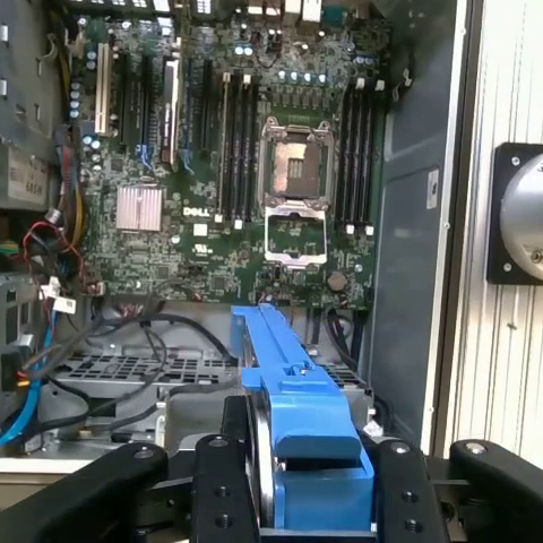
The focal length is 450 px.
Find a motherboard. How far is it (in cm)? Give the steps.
Pixel: (231, 135)
Edge pixels: (81, 145), (381, 160)
Size in pixels = √((381 − 81)² + (160 − 145)²) = 300 px
Actual size ≈ 31.1 cm
Depth = focal length × actual size / size in pixels = 450 × 31.1 / 300 = 46.6 cm
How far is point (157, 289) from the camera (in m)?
0.473
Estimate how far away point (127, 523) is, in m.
0.099
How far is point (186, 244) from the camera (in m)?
0.471
